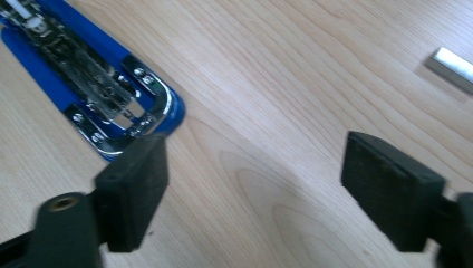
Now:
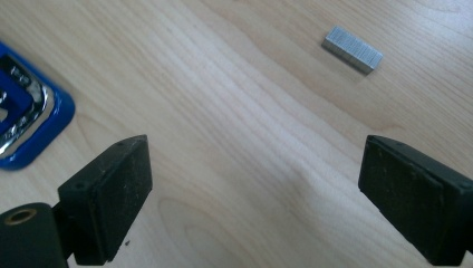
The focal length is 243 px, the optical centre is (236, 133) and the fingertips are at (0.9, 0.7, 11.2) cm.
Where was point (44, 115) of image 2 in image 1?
[165, 116]
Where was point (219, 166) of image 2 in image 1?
[331, 177]
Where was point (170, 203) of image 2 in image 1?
[284, 210]
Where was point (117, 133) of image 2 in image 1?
[228, 137]
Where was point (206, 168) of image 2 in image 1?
[320, 177]
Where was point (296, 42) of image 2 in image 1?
[399, 61]
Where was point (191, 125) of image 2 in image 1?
[302, 134]
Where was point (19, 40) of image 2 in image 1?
[131, 42]
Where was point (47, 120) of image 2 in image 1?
[164, 120]
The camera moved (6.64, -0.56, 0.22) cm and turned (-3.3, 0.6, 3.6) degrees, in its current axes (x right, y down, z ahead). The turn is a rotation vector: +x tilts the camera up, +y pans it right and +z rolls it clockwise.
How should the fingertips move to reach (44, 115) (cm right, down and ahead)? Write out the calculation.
Same point in image 1: (165, 116)
Lens distortion: small
Without the rotation = (165, 116) rotated by (3.3, -0.6, -3.6) degrees = (160, 106)
Disparity in x = 160 - 44 = 116 px
Pixels from centre = 160 - 236 = -76 px
Depth = (focal length * move right - pixels from centre * move ahead) / disparity = (243 * 6.64 - (-76) * 0.22) / 116 = (1613.52 - (-16.72)) / 116 = 1630.24 / 116 = 14.1 cm
Right of the camera ≈ -11.3 cm
Down from the camera ≈ -1.1 cm
Offset = (right, down, depth) - fingertips = (-11.3, -1.1, 14.1) - (0.9, 0.7, 11.2) = (-12.2, -1.8, 2.9) cm
Would closing now pinch that exact spot? no
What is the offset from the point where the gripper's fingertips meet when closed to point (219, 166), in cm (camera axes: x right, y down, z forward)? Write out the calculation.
Same point in image 1: (331, 177)
Lens distortion: small
Without the rotation = (331, 177) rotated by (3.3, -0.6, -3.6) degrees = (329, 157)
Disparity in x = 329 - 219 = 110 px
Pixels from centre = 329 - 236 = 93 px
Depth = (focal length * move right - pixels from centre * move ahead) / disparity = (243 * 6.64 - 93 * 0.22) / 110 = (1613.52 - 20.46) / 110 = 1593.06 / 110 = 14.5 cm
Right of the camera = (x - centre x) * depth / focal length = (219 - 236) * 14.5 / 243 = -1.0 cm
Down from the camera = (y - centre y) * depth / focal length = (166 - 133) * 14.5 / 243 = 2.0 cm
Offset = (right, down, depth) - fingertips = (-1.0, 2.0, 14.5) - (0.9, 0.7, 11.2) = (-1.9, 1.3, 3.3) cm
Would closing now pinch that exact spot? no
